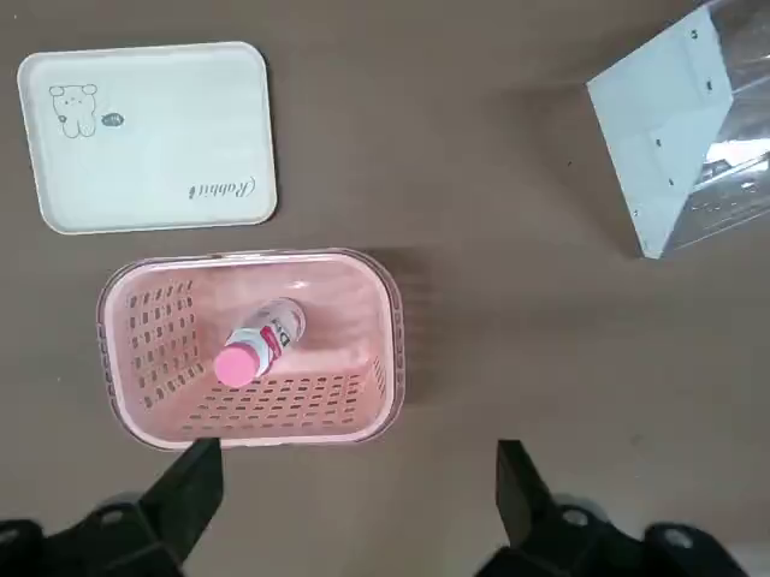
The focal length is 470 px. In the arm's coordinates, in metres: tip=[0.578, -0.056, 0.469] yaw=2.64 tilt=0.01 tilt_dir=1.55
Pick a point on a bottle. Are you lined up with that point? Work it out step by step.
Bottle: pixel (273, 327)
Spot straight below the gripper: (381, 305)
Gap right in the picture ≈ -0.117 m
Gap up in the picture ≈ -0.031 m
Picture right, in the arm's axes = (cos(yaw), sin(yaw)) = (cos(2.64), sin(2.64)) = (-0.877, 0.481)
Picture up, in the arm's axes = (-sin(yaw), cos(yaw)) = (-0.481, -0.877)
Move = gap right * picture right + gap up * picture up = -0.117 * (-0.877, 0.481) + (-0.031) * (-0.481, -0.877) = (0.118, -0.029) m
Target = tip + move = (0.578, -0.056) + (0.118, -0.029) = (0.696, -0.085) m
Length of the move = sqrt(0.118^2 + (-0.029)^2) = 0.122 m
Lined up (within 0.02 m)? 0.122 >= 0.02, so no
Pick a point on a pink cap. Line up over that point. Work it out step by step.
Pink cap: pixel (236, 363)
Spot straight below the gripper: (381, 305)
Gap right in the picture ≈ -0.135 m
Gap up in the picture ≈ -0.050 m
Picture right, in the arm's axes = (cos(yaw), sin(yaw)) = (cos(2.64), sin(2.64)) = (-0.877, 0.481)
Picture up, in the arm's axes = (-sin(yaw), cos(yaw)) = (-0.481, -0.877)
Move = gap right * picture right + gap up * picture up = -0.135 * (-0.877, 0.481) + (-0.050) * (-0.481, -0.877) = (0.142, -0.021) m
Target = tip + move = (0.578, -0.056) + (0.142, -0.021) = (0.720, -0.077) m
Length of the move = sqrt(0.142^2 + (-0.021)^2) = 0.144 m
Already lined up (within 0.02 m)? 0.144 >= 0.02, so no
